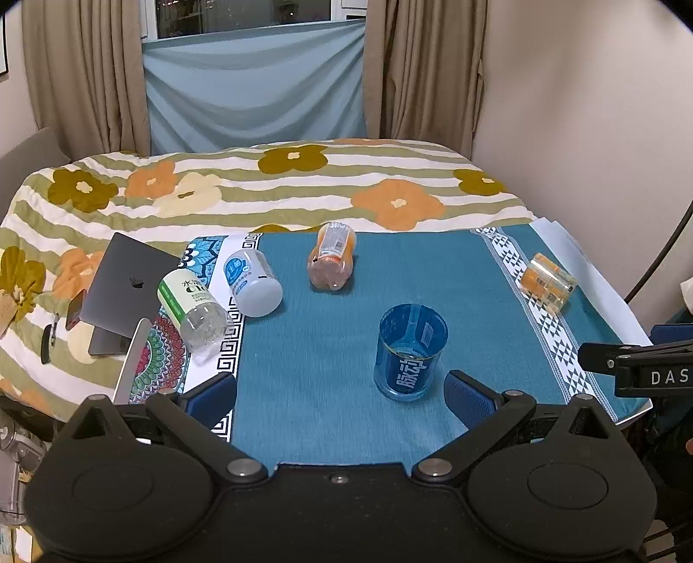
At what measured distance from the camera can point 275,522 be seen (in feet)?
0.150

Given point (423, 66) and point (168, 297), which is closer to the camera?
point (168, 297)

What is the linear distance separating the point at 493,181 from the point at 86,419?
1.297m

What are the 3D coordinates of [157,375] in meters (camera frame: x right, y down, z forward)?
(-0.217, 0.090, 0.335)

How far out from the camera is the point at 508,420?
0.076m

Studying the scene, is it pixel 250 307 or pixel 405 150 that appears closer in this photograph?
pixel 250 307

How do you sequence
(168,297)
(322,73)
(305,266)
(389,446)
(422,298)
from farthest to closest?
(322,73) → (305,266) → (422,298) → (168,297) → (389,446)

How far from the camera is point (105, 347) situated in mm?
572

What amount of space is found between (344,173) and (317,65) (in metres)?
0.747

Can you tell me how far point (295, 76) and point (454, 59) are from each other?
79.0 cm

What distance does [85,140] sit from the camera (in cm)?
108.0

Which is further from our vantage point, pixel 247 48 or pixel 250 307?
pixel 247 48

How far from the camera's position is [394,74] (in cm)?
124.6

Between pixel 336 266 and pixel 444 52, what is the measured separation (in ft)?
4.788

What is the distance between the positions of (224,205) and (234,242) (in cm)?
50.7

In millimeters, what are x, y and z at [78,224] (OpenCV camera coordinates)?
(-901, -261, 824)

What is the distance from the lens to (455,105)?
1.350 metres

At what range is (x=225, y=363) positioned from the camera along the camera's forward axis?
1.180 ft

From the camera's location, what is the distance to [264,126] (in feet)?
4.814

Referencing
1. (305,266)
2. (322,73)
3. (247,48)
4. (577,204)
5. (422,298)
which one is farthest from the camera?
(322,73)

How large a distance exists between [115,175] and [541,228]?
5.036ft

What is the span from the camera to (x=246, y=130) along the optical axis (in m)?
1.460

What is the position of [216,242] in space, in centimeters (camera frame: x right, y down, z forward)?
(-21.0, -9.9, 51.8)
